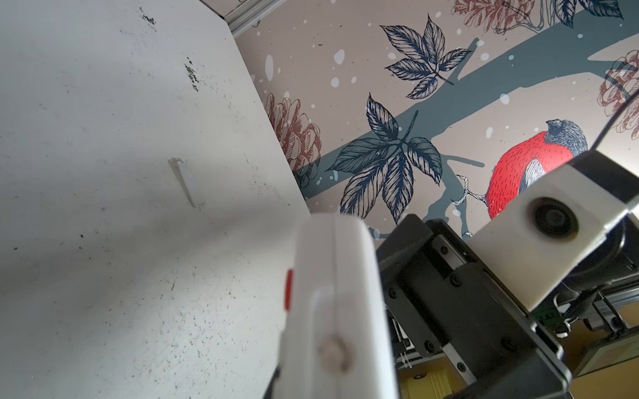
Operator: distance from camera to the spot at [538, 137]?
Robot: 666mm.
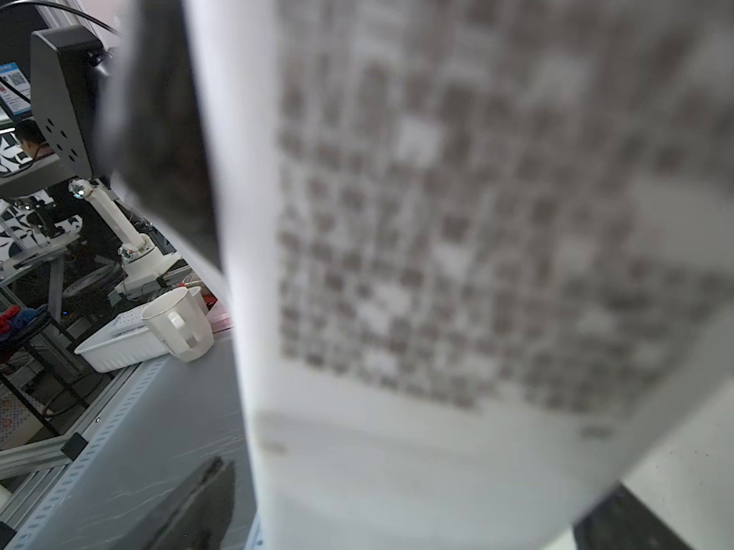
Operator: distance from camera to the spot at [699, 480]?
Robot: 270mm.
